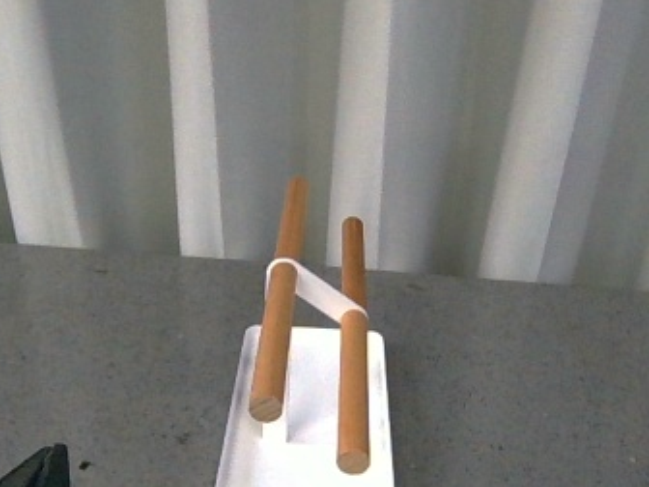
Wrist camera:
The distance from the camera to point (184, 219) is 71.5 cm.
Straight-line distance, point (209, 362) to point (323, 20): 28.6 cm.
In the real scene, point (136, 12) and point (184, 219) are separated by 18.1 cm, point to point.
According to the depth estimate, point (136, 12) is 64.8 cm from the camera.
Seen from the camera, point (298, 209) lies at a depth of 47.4 cm.
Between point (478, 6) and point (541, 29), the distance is 5.3 cm.
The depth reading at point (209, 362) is 57.6 cm.
